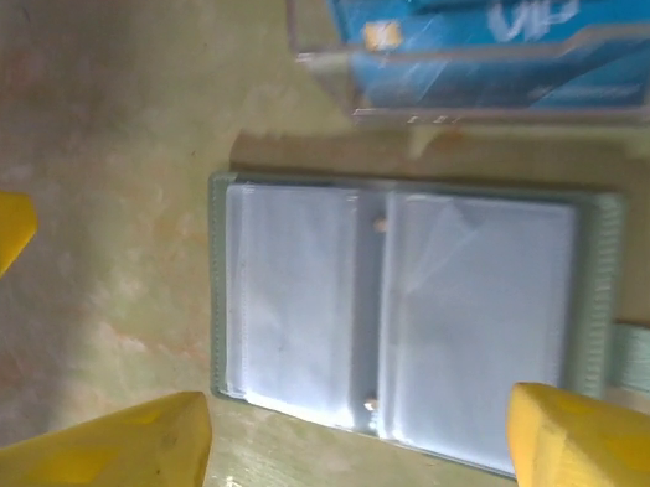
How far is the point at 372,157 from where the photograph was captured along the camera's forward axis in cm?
18.2

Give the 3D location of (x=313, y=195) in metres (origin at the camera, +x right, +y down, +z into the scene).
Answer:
(-0.004, -0.019, 0.188)

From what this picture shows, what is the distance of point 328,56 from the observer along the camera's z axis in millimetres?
147

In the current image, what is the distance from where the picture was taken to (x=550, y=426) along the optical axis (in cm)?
7.4

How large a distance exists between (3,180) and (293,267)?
208mm

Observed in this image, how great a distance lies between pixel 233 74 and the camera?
20.6 cm

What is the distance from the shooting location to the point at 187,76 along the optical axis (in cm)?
21.7

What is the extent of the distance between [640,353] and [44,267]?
0.297 meters

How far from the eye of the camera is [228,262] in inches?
8.50

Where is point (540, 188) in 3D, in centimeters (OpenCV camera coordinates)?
(7.2, -1.8, 15.7)

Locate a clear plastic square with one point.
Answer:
(321, 55)

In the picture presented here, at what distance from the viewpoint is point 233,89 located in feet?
0.679

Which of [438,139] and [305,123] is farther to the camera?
[305,123]

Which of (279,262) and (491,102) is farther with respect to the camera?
(279,262)

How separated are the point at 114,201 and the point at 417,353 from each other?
0.560 feet

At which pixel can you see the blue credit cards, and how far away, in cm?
(507, 24), 12.6 cm

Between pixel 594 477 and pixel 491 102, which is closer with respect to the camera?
pixel 594 477

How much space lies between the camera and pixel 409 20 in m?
0.136

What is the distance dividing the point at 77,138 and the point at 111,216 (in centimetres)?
4.6
